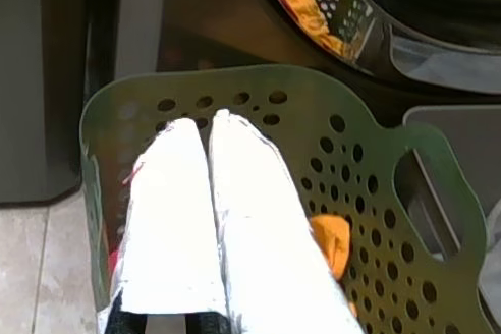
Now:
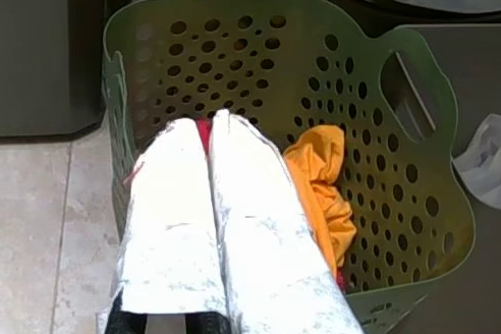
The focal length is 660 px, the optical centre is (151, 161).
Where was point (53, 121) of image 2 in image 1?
[27, 186]
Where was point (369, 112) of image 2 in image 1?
[379, 211]
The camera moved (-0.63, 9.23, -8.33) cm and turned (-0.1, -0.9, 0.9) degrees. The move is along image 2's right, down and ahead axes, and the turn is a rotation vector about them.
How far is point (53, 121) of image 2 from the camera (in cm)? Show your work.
In image 1: (27, 186)
Lens distortion: small
Without the rotation = (27, 186) rotated by (0.1, 0.9, -0.9) degrees = (38, 187)
Disparity in y = 187 − 121 = 66 px
Pixels from centre = 187 − 161 = 26 px
Depth = (focal length × move down − pixels from centre × move ahead) ÷ disparity = (660 × 9.23 − 26 × (-8.33)) ÷ 66 = (6091.8 − (-216.58)) ÷ 66 = 6308.38 ÷ 66 = 95.6 cm
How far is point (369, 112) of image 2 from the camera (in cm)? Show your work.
In image 1: (379, 211)
Lens distortion: small
Without the rotation = (379, 211) rotated by (0.1, 0.9, -0.9) degrees = (391, 206)
Disparity in y = 206 − 112 = 94 px
Pixels from centre = 206 − 161 = 45 px
Depth = (focal length × move down − pixels from centre × move ahead) ÷ disparity = (660 × 9.23 − 45 × (-8.33)) ÷ 94 = (6091.8 − (-374.85)) ÷ 94 = 6466.65 ÷ 94 = 68.8 cm
